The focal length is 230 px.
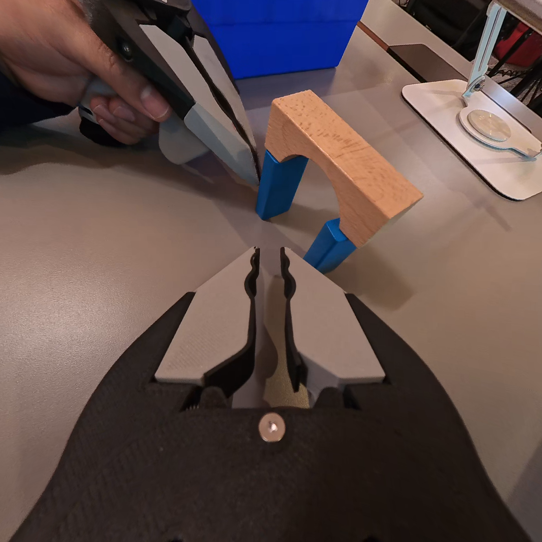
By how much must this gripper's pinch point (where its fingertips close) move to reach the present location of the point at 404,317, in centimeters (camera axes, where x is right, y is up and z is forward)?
(10.8, -5.2, 3.2)

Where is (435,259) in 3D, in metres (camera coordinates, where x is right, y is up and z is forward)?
(0.156, 0.011, 0.216)

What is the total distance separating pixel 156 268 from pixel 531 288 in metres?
0.341

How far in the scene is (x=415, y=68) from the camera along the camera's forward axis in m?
0.379

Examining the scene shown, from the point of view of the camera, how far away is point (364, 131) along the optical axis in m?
0.280

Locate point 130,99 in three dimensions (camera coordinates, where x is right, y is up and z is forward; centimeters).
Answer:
(-8.6, 10.5, 13.9)

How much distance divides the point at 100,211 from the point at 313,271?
17.5 cm

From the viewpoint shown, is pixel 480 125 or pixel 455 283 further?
pixel 480 125

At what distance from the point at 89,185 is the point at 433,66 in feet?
1.827

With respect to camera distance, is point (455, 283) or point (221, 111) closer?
point (221, 111)

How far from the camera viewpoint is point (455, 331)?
7.35 inches

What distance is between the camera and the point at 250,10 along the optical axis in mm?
222

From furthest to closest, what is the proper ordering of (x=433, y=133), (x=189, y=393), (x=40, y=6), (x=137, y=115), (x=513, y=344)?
1. (x=433, y=133)
2. (x=513, y=344)
3. (x=137, y=115)
4. (x=40, y=6)
5. (x=189, y=393)

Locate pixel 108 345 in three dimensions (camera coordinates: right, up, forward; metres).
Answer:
(-0.101, -0.046, 0.141)

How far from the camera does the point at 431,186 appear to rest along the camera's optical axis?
0.849ft

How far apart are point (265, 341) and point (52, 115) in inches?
9.91

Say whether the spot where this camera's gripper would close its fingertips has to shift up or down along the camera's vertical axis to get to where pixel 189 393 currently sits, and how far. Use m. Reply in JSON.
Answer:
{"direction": "down", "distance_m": 0.046}

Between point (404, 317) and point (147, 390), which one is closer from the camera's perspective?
point (147, 390)

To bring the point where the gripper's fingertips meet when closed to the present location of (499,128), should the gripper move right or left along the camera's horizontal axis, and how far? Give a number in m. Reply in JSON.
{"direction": "right", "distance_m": 0.318}

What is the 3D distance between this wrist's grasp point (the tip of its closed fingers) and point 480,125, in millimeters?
374

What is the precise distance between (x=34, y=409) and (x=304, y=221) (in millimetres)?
216

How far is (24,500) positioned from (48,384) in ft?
0.164

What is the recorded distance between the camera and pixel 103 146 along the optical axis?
0.204 m

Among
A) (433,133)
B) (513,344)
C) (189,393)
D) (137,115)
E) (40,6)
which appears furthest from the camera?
(433,133)

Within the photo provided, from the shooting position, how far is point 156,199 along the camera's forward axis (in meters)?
0.190

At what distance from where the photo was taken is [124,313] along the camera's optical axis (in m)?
0.150

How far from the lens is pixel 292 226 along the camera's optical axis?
0.203 metres
